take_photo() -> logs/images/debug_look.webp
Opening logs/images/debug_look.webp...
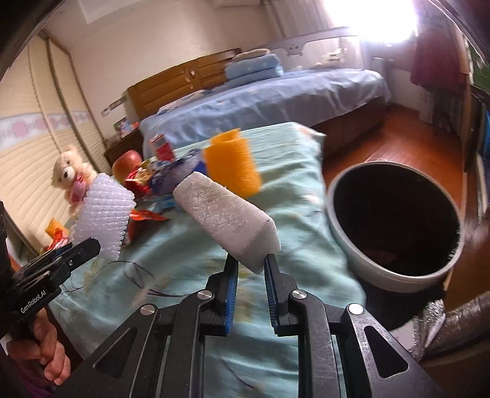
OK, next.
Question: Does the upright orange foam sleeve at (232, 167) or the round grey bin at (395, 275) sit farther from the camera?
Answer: That's the upright orange foam sleeve.

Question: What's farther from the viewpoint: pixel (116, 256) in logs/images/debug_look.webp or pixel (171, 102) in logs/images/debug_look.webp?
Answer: pixel (171, 102) in logs/images/debug_look.webp

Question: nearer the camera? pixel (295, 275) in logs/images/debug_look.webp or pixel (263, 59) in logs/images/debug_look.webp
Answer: Pretty sure it's pixel (295, 275) in logs/images/debug_look.webp.

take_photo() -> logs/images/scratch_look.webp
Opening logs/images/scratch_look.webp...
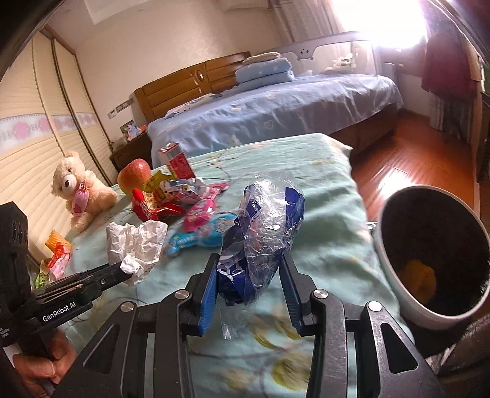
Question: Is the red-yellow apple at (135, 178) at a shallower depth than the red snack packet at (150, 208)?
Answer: No.

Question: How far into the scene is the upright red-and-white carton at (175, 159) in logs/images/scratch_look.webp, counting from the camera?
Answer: Estimated at 11.8 in.

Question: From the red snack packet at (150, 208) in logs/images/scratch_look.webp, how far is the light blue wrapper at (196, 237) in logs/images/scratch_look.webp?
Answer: Around 3.7 in, point to point.

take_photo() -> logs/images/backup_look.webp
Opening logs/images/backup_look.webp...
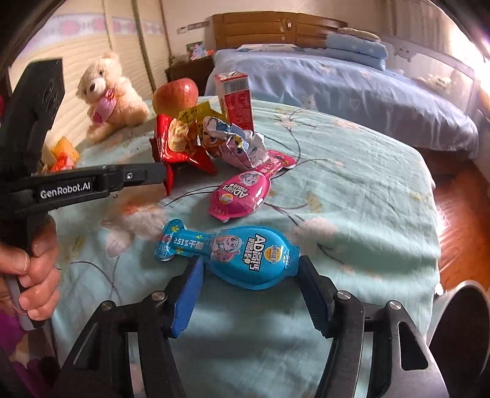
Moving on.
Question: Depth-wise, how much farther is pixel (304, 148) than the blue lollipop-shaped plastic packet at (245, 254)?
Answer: 3.9 in behind.

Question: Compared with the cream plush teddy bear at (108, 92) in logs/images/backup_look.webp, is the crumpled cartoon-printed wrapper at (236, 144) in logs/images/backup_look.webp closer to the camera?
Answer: Yes.

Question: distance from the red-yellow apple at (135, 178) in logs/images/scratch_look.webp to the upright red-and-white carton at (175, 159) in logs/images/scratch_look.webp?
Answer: I'd say 5.7 in.

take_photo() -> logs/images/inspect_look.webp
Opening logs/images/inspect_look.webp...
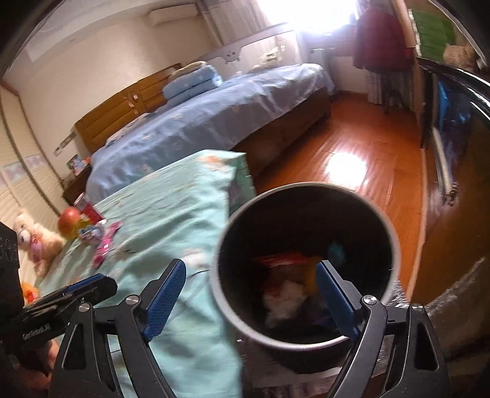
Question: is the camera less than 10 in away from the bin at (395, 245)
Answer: Yes.

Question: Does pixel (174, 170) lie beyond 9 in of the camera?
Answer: Yes.

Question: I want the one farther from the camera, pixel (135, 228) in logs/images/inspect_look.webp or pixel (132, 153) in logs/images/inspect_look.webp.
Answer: Farther: pixel (132, 153) in logs/images/inspect_look.webp

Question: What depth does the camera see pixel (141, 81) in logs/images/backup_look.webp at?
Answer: I'd estimate 43.1 in.

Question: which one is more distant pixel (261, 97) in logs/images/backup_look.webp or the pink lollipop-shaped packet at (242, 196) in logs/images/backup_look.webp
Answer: The more distant is pixel (261, 97) in logs/images/backup_look.webp.

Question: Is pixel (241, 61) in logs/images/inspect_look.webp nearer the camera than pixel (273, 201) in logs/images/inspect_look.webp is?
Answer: No.

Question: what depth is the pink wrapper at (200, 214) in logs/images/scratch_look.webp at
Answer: Roughly 9.3 in from the viewpoint.

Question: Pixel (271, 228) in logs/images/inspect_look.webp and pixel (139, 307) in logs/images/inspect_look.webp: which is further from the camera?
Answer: I think pixel (271, 228) in logs/images/inspect_look.webp.

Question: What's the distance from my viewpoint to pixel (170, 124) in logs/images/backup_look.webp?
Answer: About 6.6 in from the camera.

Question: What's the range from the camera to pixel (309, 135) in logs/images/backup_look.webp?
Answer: The camera is 8.9 in from pixel (309, 135) in logs/images/backup_look.webp.

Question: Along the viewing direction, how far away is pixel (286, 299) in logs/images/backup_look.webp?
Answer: About 4.2 in.

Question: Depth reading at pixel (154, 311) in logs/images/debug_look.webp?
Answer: About 2.4 in.

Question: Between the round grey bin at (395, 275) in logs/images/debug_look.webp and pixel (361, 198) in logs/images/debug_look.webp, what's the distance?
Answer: Estimated: 6.3 in.

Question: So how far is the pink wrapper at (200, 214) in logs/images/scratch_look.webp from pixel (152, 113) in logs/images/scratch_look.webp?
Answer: About 93.9 in.

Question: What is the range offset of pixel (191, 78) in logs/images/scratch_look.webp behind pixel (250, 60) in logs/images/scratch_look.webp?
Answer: Around 23.9 in deeper.

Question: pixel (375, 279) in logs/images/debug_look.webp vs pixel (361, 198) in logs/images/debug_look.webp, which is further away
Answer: Pixel (361, 198) in logs/images/debug_look.webp is further.

